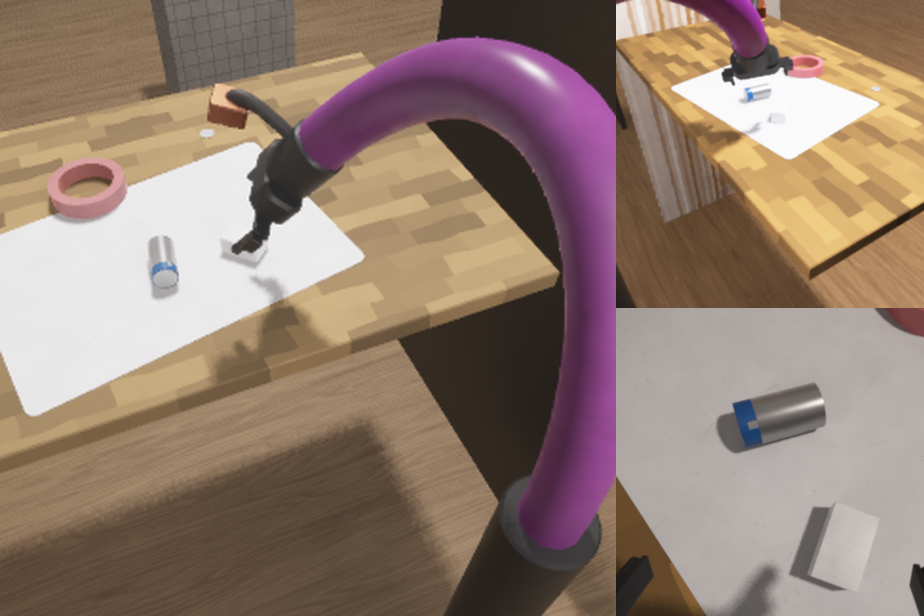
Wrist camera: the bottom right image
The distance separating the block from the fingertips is 0.087 meters.
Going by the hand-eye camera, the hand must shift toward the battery up.
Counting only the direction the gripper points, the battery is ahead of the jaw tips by 0.115 meters.
